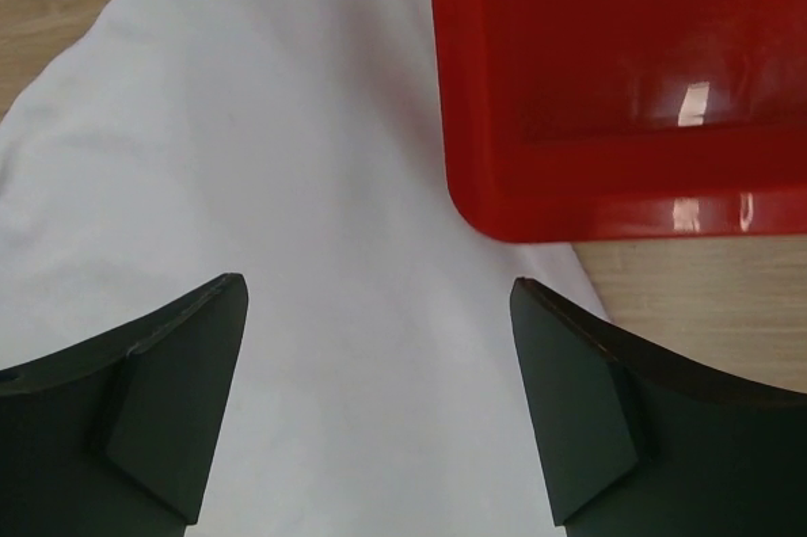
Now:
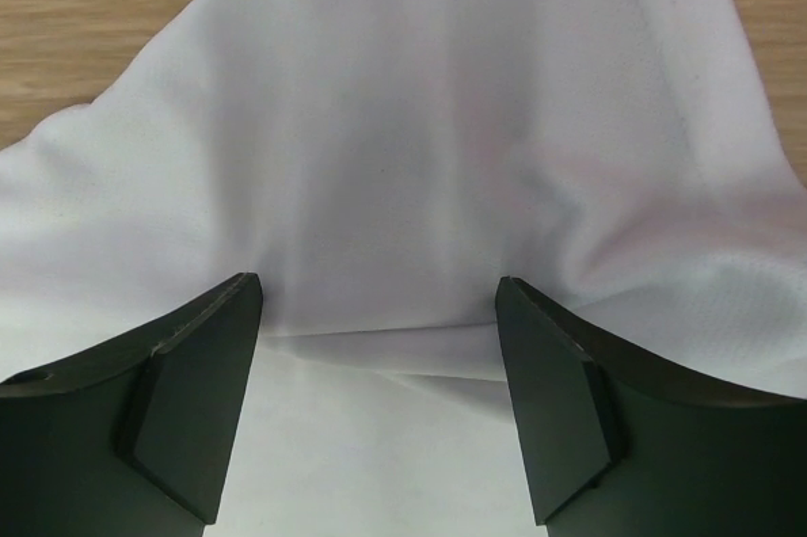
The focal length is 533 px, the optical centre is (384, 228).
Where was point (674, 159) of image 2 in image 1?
[443, 260]
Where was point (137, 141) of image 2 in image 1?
[156, 260]
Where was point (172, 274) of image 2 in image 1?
hidden
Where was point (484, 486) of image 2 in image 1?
[375, 457]
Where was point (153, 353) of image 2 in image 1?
on the gripper
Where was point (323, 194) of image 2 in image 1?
[256, 287]
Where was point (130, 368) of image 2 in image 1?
on the gripper
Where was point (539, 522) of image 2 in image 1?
on the gripper
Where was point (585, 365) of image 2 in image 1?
on the gripper
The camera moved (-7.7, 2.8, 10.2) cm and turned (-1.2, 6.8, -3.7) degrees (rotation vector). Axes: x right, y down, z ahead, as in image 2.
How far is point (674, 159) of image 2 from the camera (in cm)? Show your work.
Match in image 1: (443, 260)
Lens distortion: small
With the camera's turn undone = (443, 260) rotated by (1.2, -6.8, 3.7) degrees = (378, 250)
Disparity in x = 378 - 674 = -296 px
Pixels from centre = 378 - 384 = -6 px
Depth = (focal length * move right - pixels from centre * move ahead) / disparity = (533 * (-7.7) - (-6) * 10.2) / (-296) = (-4104.1 - (-61.2)) / (-296) = -4042.9 / (-296) = 13.7 cm
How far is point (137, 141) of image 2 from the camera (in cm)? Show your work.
Match in image 1: (156, 260)
Lens distortion: small
With the camera's turn undone = (156, 260) rotated by (1.2, -6.8, 3.7) degrees = (76, 233)
Disparity in y = 233 - 141 = 92 px
Pixels from centre = 233 - 228 = 5 px
Depth = (focal length * move down - pixels from centre * move ahead) / disparity = (533 * 2.8 - 5 * 10.2) / 92 = (1492.4 - 51) / 92 = 1441.4 / 92 = 15.7 cm
